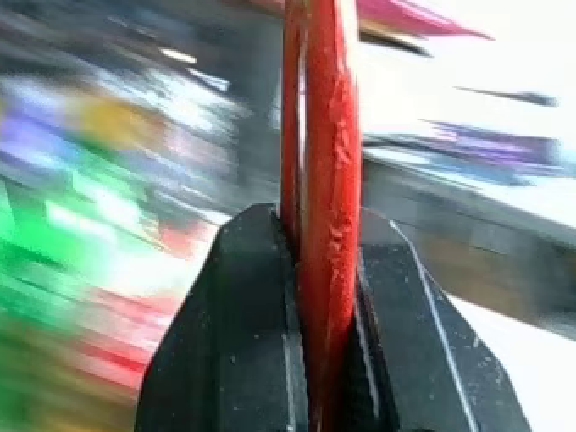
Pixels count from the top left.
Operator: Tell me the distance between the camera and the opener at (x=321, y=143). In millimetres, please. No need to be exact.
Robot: 65
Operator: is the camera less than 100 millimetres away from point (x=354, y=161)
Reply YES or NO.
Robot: YES.
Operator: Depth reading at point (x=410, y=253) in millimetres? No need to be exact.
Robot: 77
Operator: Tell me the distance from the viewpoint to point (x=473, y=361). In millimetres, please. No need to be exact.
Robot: 67
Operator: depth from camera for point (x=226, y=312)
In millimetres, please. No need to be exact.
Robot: 66
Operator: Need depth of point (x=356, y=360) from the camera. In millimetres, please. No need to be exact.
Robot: 67
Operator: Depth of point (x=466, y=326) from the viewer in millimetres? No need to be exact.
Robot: 70
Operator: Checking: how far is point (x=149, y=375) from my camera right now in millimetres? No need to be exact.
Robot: 66
